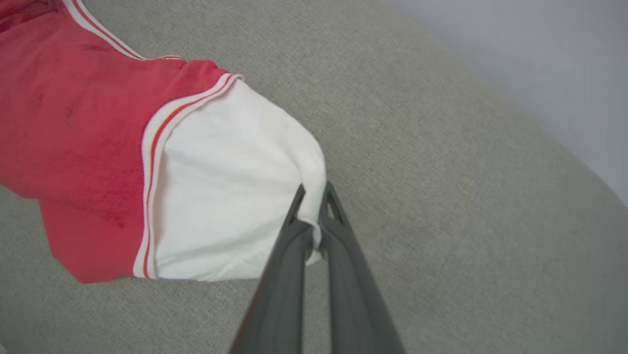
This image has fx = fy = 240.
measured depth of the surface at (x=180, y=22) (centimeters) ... 23
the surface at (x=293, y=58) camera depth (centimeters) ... 24
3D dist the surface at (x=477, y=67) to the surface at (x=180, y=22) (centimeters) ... 47
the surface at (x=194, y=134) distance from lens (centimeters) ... 16
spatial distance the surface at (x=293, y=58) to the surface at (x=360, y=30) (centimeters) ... 9
